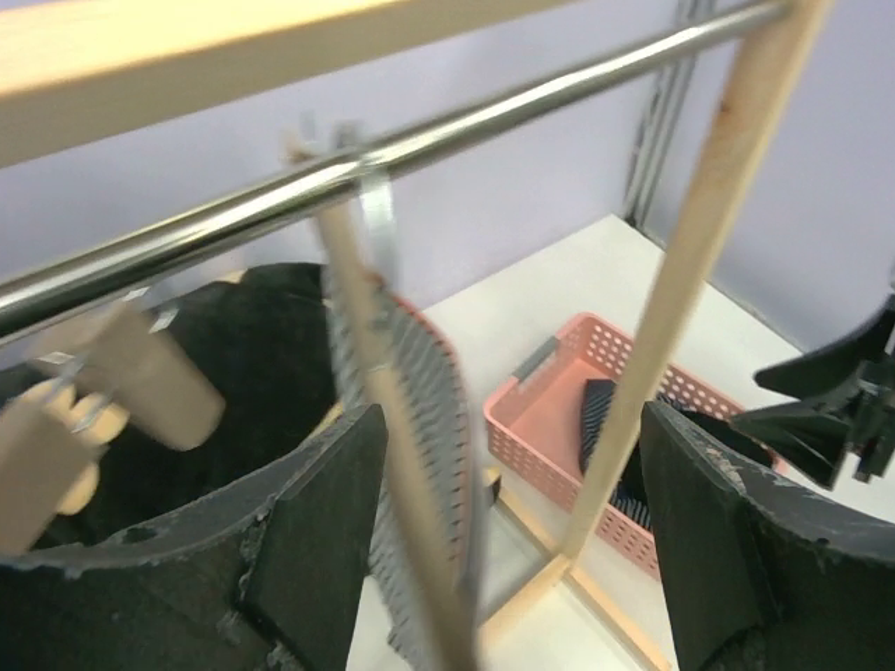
Horizontal alignment with the metal rail at pixel column 42, row 297 requires moving which way, left or right? left
